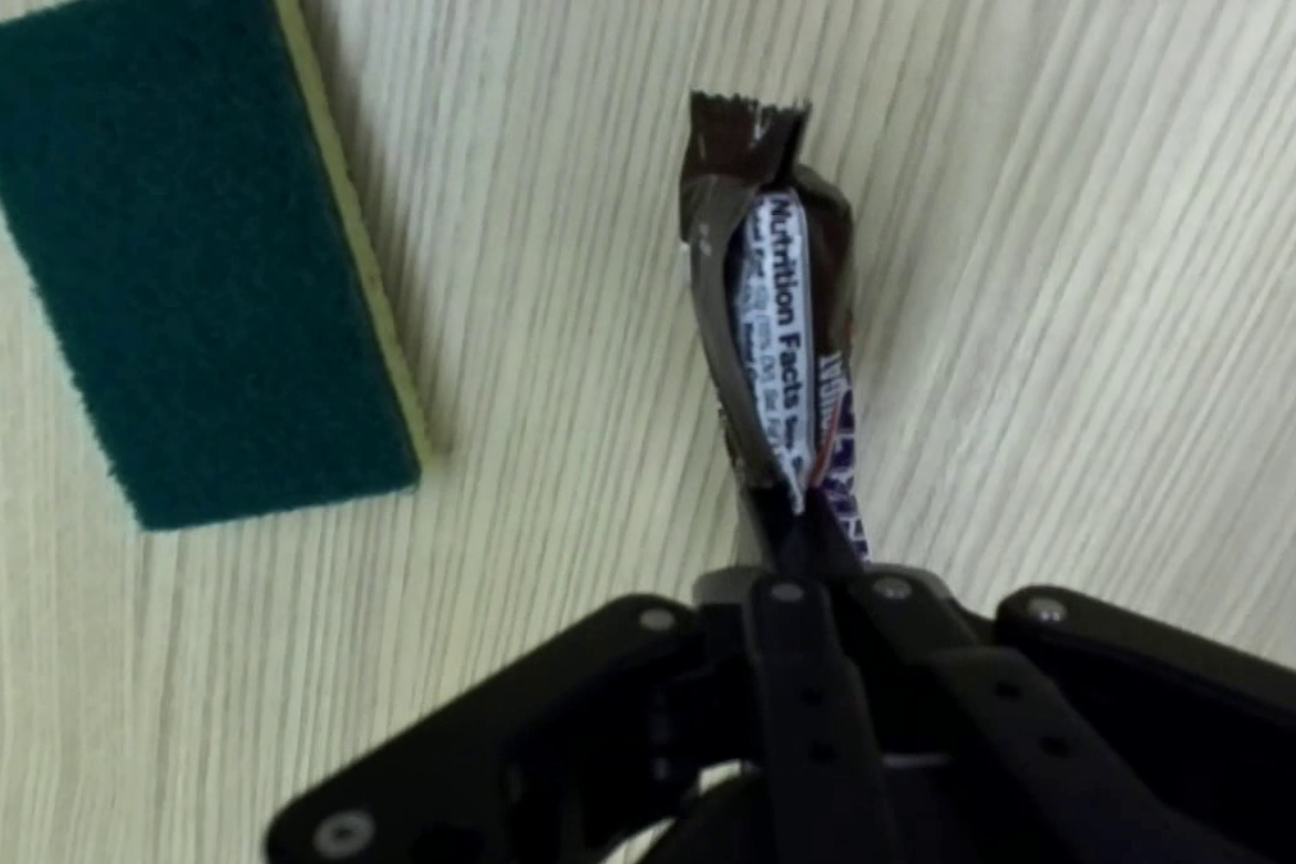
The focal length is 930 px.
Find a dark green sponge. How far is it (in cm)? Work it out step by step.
Pixel: (187, 257)
Edge pixels: (43, 303), (359, 207)
Apparent size = sqrt((359 - 43)^2 + (303 - 207)^2) = 330 px
Real size ≈ 7.0 cm
Distance = focal length * real size / apparent size = 930 * 7.0 / 330 = 19.7 cm
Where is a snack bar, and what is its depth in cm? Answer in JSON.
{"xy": [775, 321], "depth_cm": 15.0}
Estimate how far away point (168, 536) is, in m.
0.24
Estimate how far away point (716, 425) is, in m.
0.21
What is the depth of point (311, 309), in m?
0.19
